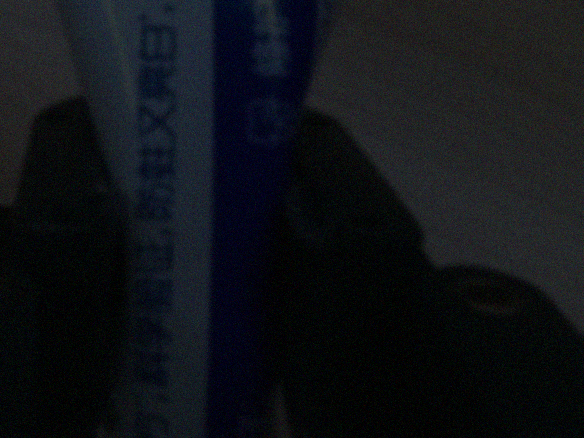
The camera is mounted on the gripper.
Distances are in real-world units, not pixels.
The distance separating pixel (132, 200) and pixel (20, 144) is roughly 3.8 inches.
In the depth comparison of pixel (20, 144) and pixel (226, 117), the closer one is pixel (226, 117).
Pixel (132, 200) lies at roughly 3.2 inches from the camera.
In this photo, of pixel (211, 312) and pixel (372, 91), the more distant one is pixel (372, 91).
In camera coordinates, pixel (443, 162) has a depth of 7.2 inches.
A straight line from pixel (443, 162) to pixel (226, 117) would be 4.3 inches long.
